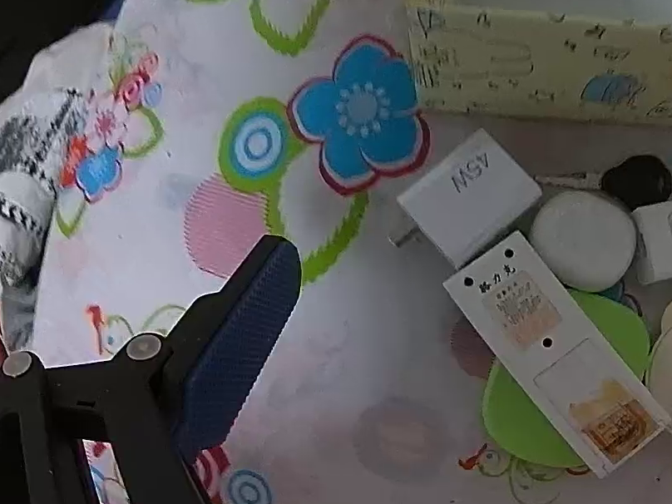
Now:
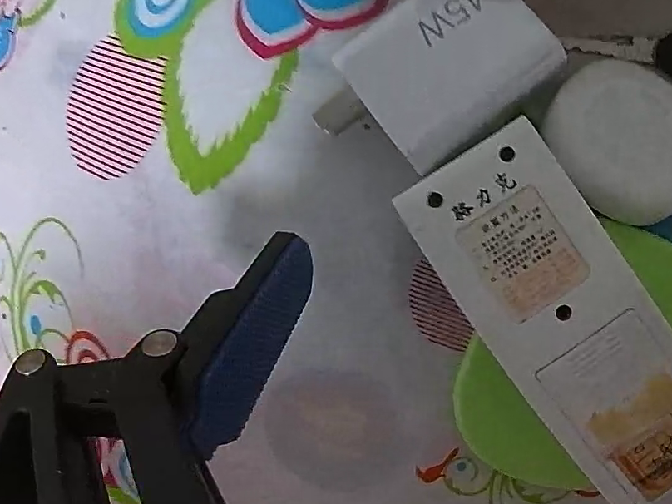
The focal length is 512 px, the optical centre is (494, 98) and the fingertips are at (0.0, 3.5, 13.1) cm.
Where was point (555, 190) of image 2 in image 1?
[538, 272]
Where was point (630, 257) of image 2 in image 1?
[585, 309]
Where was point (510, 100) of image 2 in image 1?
[509, 221]
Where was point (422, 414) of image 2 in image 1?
[462, 422]
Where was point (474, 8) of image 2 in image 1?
[484, 166]
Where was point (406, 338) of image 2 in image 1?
[450, 373]
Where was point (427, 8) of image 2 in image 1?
[455, 168]
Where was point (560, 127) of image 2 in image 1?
[540, 235]
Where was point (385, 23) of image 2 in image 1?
[430, 178]
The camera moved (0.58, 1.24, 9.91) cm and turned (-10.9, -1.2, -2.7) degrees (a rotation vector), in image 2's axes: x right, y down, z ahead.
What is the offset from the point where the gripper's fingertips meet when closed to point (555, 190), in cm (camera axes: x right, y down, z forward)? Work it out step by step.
In image 1: (538, 272)
Lens distortion: too large to triangulate
Estimated depth ≈ 13.3 cm
Right of the camera = (x − centre x) × depth / focal length = (555 − 494) × 13.3 / 512 = 1.6 cm
Down from the camera = (y − centre y) × depth / focal length = (190 − 98) × 13.3 / 512 = 2.4 cm
From the fingertips = (right, down, depth) − fingertips = (1.6, 2.4, 13.3) − (0.0, 3.5, 13.1) = (1.6, -1.1, 0.2) cm
Between the fingers? yes
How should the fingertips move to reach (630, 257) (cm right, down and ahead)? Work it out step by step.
In image 1: (585, 309)
Lens distortion: too large to triangulate
Estimated depth ≈ 14.8 cm
Right of the camera ≈ 4.1 cm
Down from the camera ≈ 4.9 cm
From the fingertips = (right, down, depth) − fingertips = (4.1, 4.9, 14.8) − (0.0, 3.5, 13.1) = (4.1, 1.4, 1.7) cm
Between the fingers? maybe
